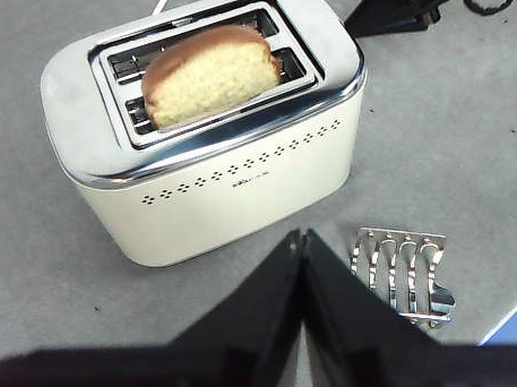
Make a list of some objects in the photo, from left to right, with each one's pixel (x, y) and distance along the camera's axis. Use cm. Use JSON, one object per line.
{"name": "bread slice", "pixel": [214, 70], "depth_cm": 37.3}
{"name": "metal toast rack", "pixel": [388, 260], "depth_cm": 50.9}

